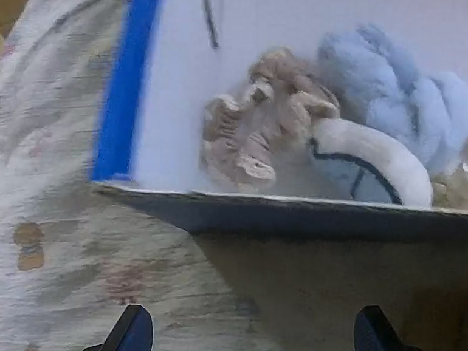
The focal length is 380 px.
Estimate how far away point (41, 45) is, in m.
0.231
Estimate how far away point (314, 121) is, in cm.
16.2
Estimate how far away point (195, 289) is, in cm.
17.5
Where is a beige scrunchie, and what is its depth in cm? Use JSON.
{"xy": [279, 104], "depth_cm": 17.4}
